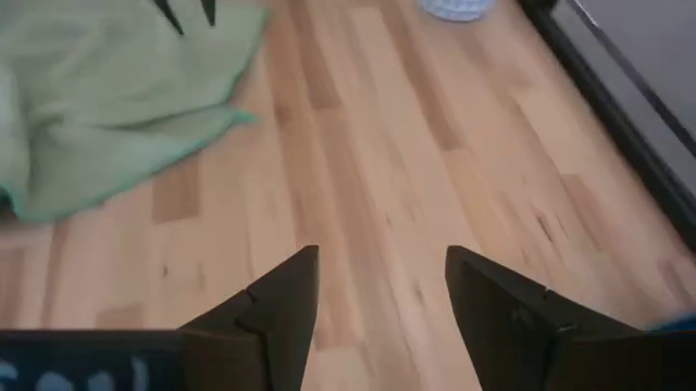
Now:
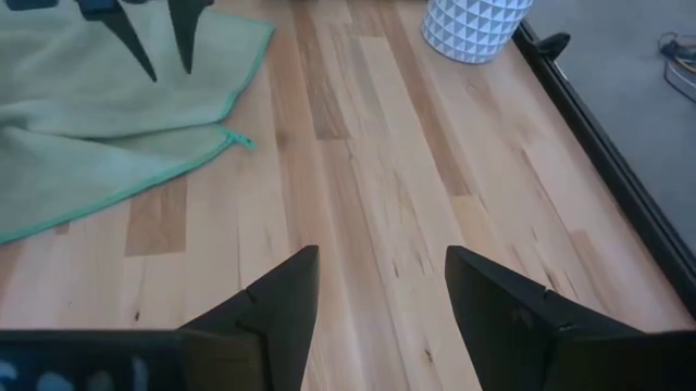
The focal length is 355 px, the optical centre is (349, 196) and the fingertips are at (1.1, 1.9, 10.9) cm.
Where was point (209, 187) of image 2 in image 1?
[218, 160]
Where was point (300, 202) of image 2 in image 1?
[299, 168]
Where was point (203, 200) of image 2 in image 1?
[214, 172]
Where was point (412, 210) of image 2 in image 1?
[404, 167]
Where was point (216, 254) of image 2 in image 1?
[228, 218]
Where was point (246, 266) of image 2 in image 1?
[253, 229]
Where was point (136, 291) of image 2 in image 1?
[163, 252]
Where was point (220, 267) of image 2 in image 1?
[232, 231]
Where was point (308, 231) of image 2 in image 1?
[307, 193]
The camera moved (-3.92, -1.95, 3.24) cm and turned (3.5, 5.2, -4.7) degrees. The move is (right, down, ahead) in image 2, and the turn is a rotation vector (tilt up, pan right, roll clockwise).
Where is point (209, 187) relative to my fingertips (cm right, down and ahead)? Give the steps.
Same point in image 1: (218, 160)
Lens distortion: small
Corrected for the turn = (218, 160) rotated by (-3.5, -5.2, 4.7) degrees = (184, 169)
Parallax in x = 184 - 209 = -25 px
Pixels from centre = 184 - 349 = -165 px
Depth = (focal length × move right - pixels from centre × move ahead) / parallax = (355 × (-3.92) - (-165) × 3.24) / (-25) = (-1391.6 - (-534.6)) / (-25) = -857 / (-25) = 34.3 cm
Right of the camera = (x - centre x) × depth / focal length = (209 - 349) × 34.3 / 355 = -13.5 cm
Down from the camera = (y - centre y) × depth / focal length = (187 - 196) × 34.3 / 355 = -0.9 cm
Offset = (right, down, depth) - fingertips = (-13.5, -0.9, 34.3) - (1.1, 1.9, 10.9) = (-14.6, -2.8, 23.4) cm
Is that point where the fingertips would close? no
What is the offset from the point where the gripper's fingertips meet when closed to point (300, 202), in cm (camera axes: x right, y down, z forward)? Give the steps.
Same point in image 1: (299, 168)
Lens distortion: small
Corrected for the turn = (299, 168) rotated by (-3.5, -5.2, 4.7) degrees = (267, 184)
Parallax in x = 267 - 300 = -33 px
Pixels from centre = 267 - 349 = -82 px
Depth = (focal length × move right - pixels from centre × move ahead) / parallax = (355 × (-3.92) - (-82) × 3.24) / (-33) = (-1391.6 - (-265.68)) / (-33) = -1125.92 / (-33) = 34.1 cm
Right of the camera = (x - centre x) × depth / focal length = (300 - 349) × 34.1 / 355 = -4.7 cm
Down from the camera = (y - centre y) × depth / focal length = (202 - 196) × 34.1 / 355 = 0.6 cm
Offset = (right, down, depth) - fingertips = (-4.7, 0.6, 34.1) - (1.1, 1.9, 10.9) = (-5.8, -1.3, 23.2) cm
Is that point where the fingertips would close? no
